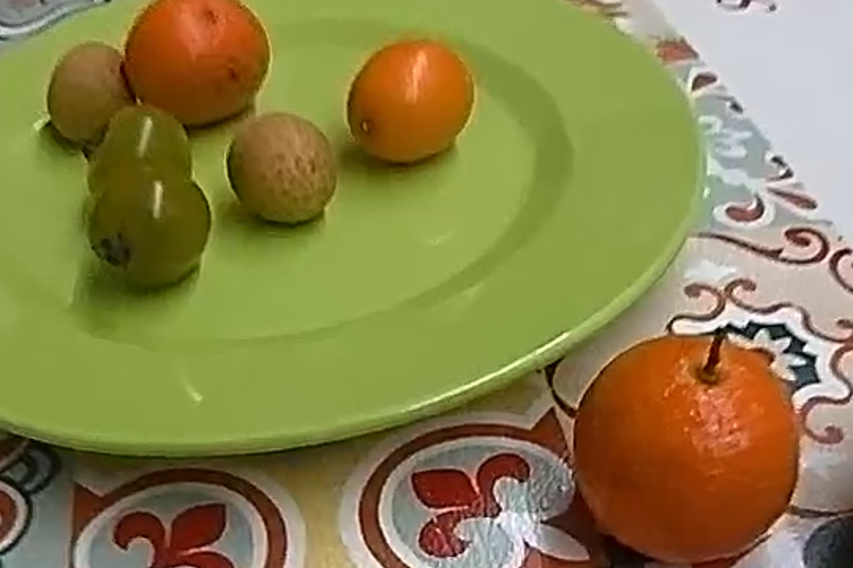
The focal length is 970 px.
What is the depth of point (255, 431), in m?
0.168
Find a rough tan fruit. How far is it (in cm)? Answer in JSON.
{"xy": [283, 169], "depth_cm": 21.9}
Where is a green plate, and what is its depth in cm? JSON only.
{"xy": [450, 276], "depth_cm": 21.7}
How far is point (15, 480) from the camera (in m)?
0.187
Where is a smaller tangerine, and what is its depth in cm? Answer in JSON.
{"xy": [414, 84], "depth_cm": 23.4}
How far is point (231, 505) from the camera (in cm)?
18.3
